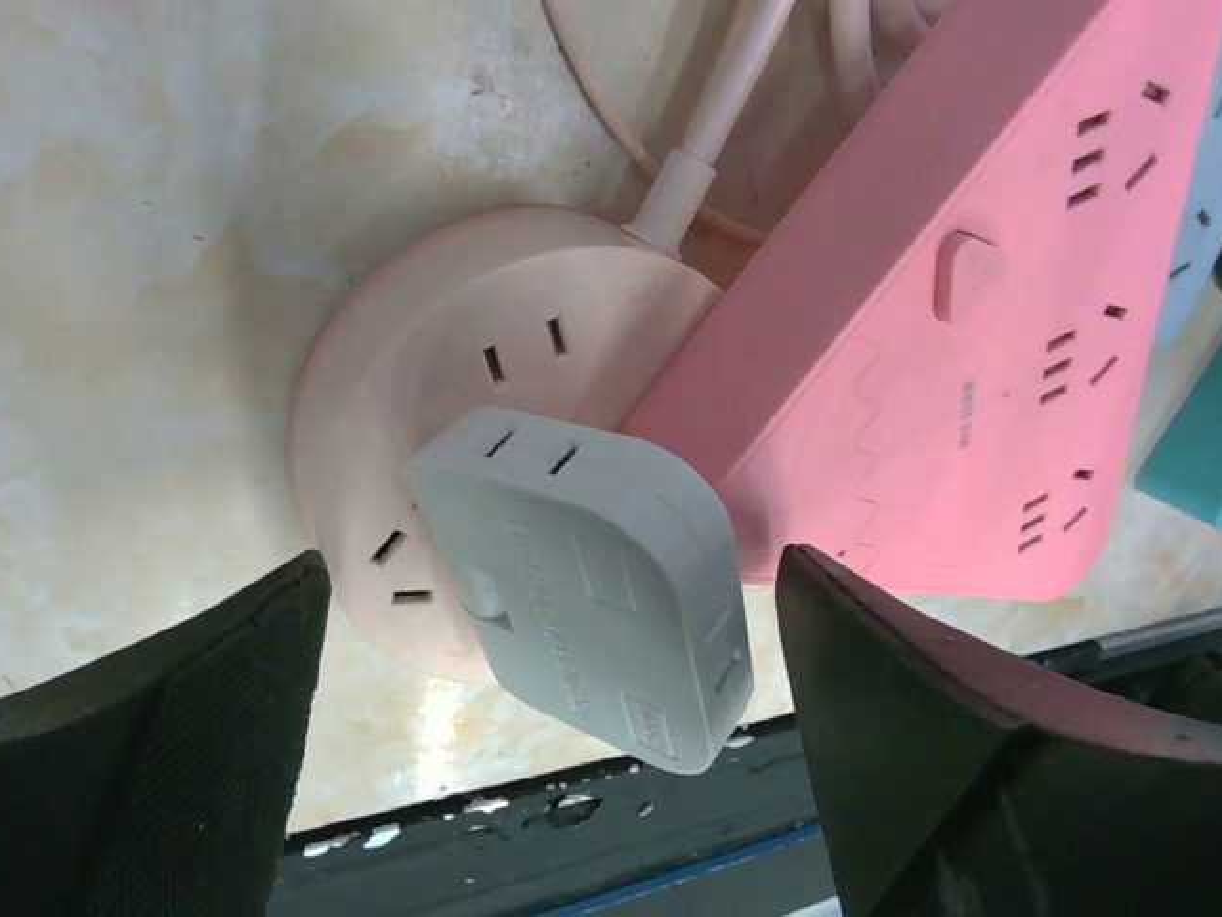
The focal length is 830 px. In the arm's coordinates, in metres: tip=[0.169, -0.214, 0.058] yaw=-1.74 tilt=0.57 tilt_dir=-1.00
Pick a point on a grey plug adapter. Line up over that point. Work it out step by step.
Grey plug adapter: pixel (581, 524)
Spot straight below the gripper: (557, 565)
Error right in the image ≈ -0.006 m (measured parallel to the ground, though from here the point appears right of the landing spot)
Error up in the image ≈ 0.023 m
Image right, in the arm's axes = (cos(yaw), sin(yaw)) = (cos(-1.74), sin(-1.74)) = (-0.168, -0.986)
Image up, in the arm's axes = (-sin(yaw), cos(yaw)) = (0.986, -0.168)
Move = error right × image right + error up × image up = -0.006 × (-0.168, -0.986) + 0.023 × (0.986, -0.168) = (0.024, 0.002) m
Goal = tip + move = (0.169, -0.214) + (0.024, 0.002) = (0.193, -0.212) m
Length of the move = √(0.024² + 0.002²) = 0.024 m
Lined up before moving (within 0.02 m)? 0.024 ≥ 0.02, so no
